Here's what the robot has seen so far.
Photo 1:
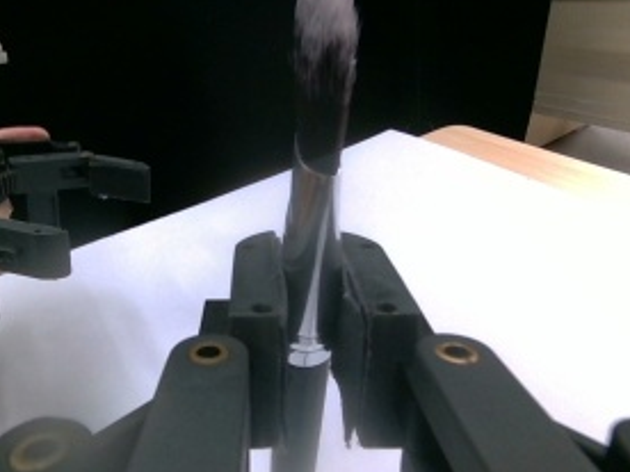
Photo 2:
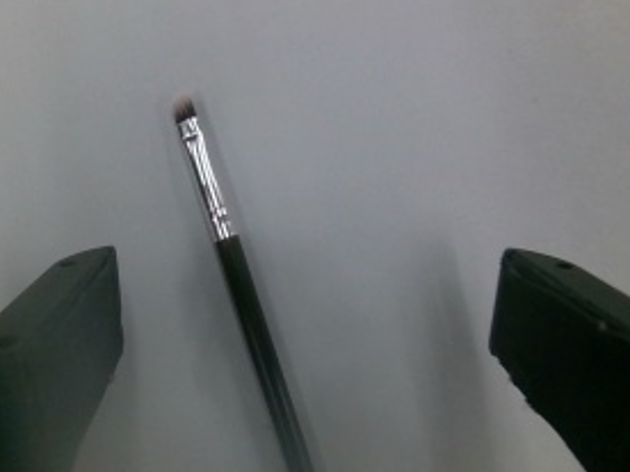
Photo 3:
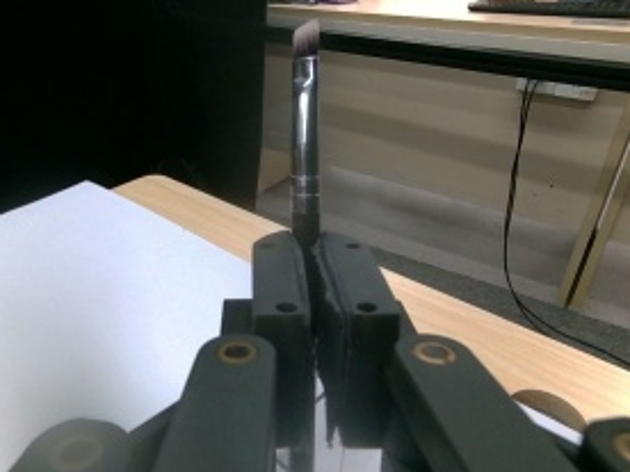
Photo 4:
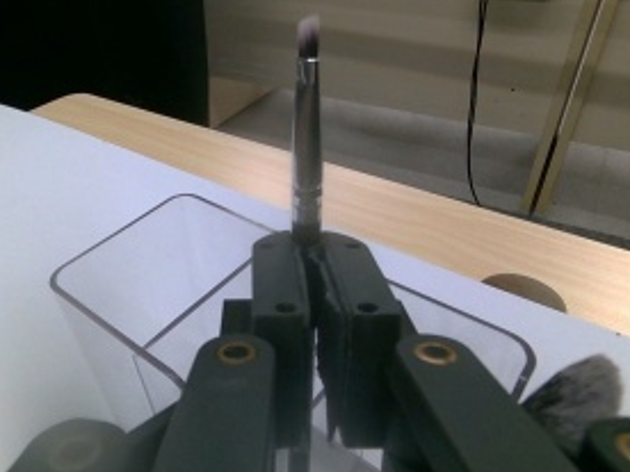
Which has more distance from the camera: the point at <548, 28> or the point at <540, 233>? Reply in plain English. Comparing the point at <540, 233> with the point at <548, 28>, the object at greater depth is the point at <548, 28>.
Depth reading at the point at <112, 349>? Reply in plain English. Measured from the camera, the point at <112, 349> is 138 millimetres away.
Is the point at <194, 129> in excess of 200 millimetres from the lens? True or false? True
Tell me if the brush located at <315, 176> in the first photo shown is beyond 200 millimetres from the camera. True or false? False
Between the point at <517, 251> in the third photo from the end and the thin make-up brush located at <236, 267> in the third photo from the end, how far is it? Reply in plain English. Measured in 3D, the distance from the thin make-up brush located at <236, 267> in the third photo from the end to the point at <517, 251> in the third photo from the end is 61 millimetres.
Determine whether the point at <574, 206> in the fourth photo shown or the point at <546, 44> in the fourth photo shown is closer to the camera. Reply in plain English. The point at <574, 206> in the fourth photo shown and the point at <546, 44> in the fourth photo shown differ in depth, and the closer of them is the point at <546, 44> in the fourth photo shown.
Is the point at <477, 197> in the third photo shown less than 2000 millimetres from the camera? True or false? True
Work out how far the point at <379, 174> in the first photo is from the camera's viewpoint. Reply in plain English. As far as I can tell, the point at <379, 174> in the first photo is 524 millimetres from the camera.
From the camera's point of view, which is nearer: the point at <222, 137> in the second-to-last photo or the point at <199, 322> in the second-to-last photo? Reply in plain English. Of the two, the point at <222, 137> in the second-to-last photo and the point at <199, 322> in the second-to-last photo, the one nearest the camera is the point at <199, 322> in the second-to-last photo.
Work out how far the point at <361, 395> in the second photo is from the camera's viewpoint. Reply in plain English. The picture puts the point at <361, 395> in the second photo at a depth of 121 millimetres.
